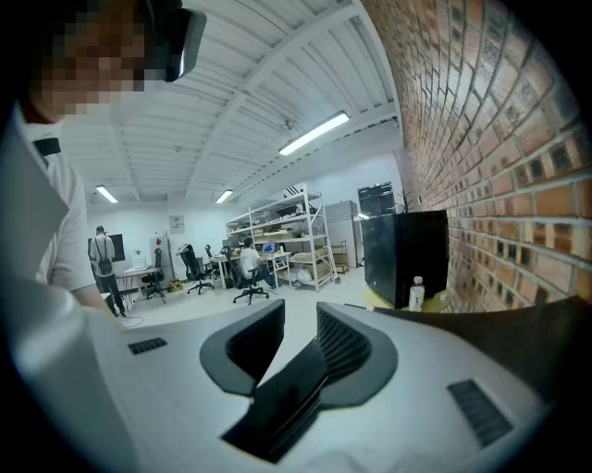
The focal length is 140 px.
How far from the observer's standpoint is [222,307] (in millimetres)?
2195

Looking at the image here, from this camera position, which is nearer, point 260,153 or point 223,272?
point 260,153

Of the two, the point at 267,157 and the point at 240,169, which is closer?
the point at 267,157

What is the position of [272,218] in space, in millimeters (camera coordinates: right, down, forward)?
(-643, -369, 3571)

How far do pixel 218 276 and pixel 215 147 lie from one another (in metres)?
3.273

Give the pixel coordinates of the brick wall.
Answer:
(499, 139)

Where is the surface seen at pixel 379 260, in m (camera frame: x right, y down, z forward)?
(0.483, 0.161, 0.737)

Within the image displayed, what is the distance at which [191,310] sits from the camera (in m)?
2.005

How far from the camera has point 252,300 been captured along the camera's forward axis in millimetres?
2423

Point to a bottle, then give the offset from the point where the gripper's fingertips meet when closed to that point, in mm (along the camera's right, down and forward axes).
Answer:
(416,292), offset (570, 229, 400)

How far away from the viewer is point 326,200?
4.109 metres

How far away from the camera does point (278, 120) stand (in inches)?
73.41

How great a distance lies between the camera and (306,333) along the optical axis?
56.63 inches

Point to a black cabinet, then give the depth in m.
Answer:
[404,253], 0.565 m

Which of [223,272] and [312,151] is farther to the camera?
[223,272]

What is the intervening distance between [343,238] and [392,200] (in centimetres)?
165.3

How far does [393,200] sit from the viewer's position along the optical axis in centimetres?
316.0

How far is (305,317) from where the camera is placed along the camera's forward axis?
1770 millimetres

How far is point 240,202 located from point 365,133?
14.179 feet

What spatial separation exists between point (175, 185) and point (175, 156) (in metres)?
1.531
